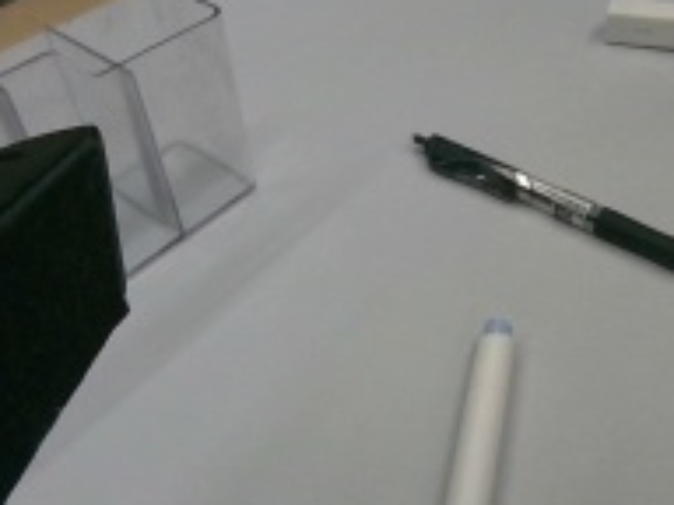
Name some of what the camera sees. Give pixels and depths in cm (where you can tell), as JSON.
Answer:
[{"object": "white marker", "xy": [468, 468], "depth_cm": 22.5}, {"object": "black pen", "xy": [577, 205], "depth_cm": 29.9}, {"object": "clear plastic organiser", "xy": [33, 113]}]

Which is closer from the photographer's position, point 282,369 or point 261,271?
point 282,369

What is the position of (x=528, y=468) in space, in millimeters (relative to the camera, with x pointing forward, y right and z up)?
(234, 59, -66)

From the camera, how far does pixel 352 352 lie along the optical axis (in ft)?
0.90

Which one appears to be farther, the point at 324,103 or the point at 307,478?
the point at 324,103

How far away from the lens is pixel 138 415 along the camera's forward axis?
26.7cm

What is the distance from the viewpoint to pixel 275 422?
0.26 metres

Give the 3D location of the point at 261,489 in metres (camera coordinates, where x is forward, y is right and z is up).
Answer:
(0.242, -0.022, -0.072)

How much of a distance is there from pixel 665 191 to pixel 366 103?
0.497ft

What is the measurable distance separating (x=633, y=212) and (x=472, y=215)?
0.07m

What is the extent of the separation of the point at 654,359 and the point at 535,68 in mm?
189

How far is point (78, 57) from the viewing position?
0.957 feet

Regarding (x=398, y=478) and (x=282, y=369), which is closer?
(x=398, y=478)

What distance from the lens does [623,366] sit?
25.4 cm

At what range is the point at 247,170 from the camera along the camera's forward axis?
1.098 feet

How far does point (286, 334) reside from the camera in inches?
11.14

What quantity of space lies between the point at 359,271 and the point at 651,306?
0.11 m

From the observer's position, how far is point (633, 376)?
0.25 metres
